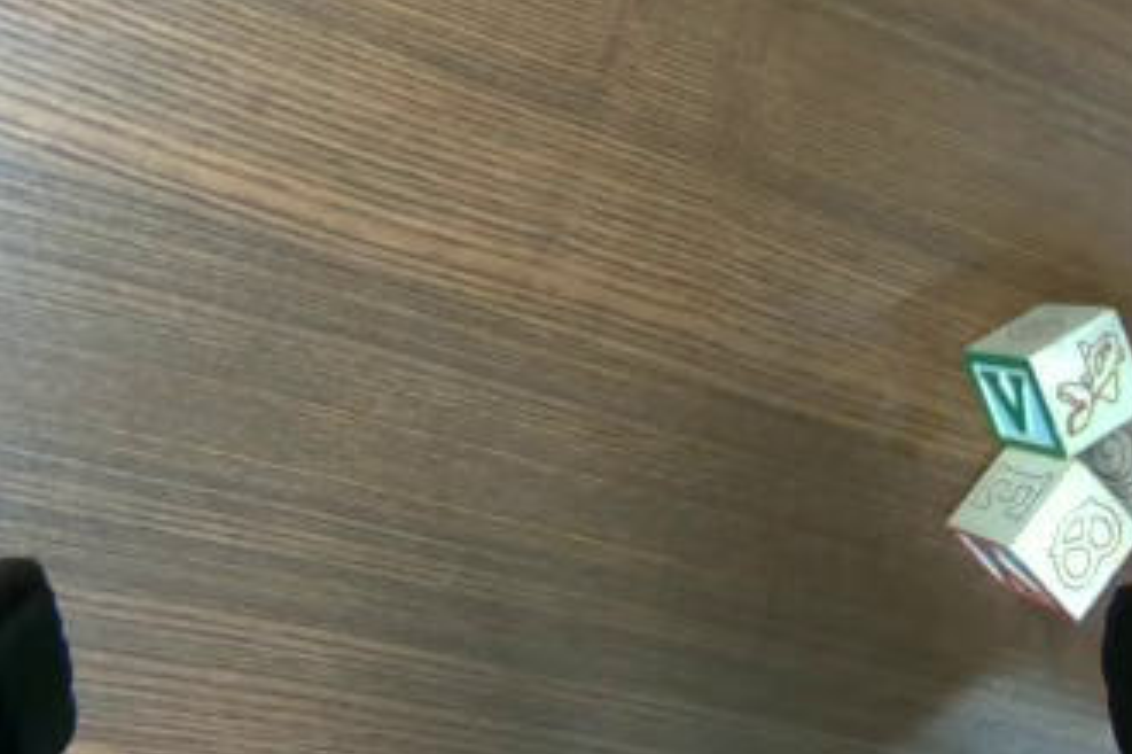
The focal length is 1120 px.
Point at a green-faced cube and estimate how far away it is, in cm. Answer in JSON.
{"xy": [1058, 377], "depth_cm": 28.3}
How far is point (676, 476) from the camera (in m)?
0.28
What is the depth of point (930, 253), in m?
0.31
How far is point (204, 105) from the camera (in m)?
0.25
